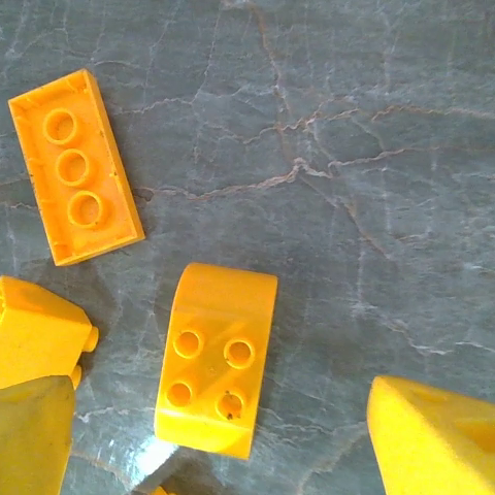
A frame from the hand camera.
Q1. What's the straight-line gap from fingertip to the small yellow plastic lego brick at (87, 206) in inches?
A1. 3.4 inches.

